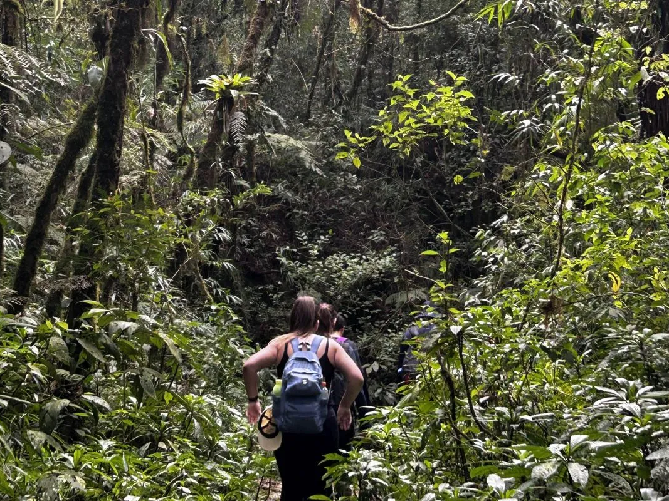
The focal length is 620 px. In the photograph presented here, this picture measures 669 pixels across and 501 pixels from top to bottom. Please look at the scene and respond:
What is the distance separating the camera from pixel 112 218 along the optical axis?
420 centimetres

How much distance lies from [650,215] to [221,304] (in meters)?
4.05

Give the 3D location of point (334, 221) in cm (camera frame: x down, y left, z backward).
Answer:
(-61, 0, -1298)

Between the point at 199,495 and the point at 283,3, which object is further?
the point at 283,3

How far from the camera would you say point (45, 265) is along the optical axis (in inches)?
243

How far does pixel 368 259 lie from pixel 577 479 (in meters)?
10.0

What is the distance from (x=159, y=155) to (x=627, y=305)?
23.9ft

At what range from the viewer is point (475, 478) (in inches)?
108

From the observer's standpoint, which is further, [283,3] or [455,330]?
[283,3]

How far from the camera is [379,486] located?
107 inches

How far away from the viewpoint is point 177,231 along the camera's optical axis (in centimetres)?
551

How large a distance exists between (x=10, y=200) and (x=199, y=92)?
745cm

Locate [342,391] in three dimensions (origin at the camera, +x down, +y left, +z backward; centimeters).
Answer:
(96, -5, -418)

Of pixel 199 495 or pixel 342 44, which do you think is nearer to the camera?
pixel 199 495

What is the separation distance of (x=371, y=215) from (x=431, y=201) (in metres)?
1.36

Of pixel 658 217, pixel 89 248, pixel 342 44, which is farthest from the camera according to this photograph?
pixel 342 44

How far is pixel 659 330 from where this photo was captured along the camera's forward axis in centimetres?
306

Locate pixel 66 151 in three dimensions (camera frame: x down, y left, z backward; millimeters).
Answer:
(-739, 1994, -4535)

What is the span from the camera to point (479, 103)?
1285 cm

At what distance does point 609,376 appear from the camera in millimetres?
2678

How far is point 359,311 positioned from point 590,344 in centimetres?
825

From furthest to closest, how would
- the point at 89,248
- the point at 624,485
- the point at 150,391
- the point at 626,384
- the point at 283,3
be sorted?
the point at 283,3 > the point at 89,248 > the point at 150,391 > the point at 626,384 > the point at 624,485

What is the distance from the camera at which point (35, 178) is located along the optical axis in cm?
769
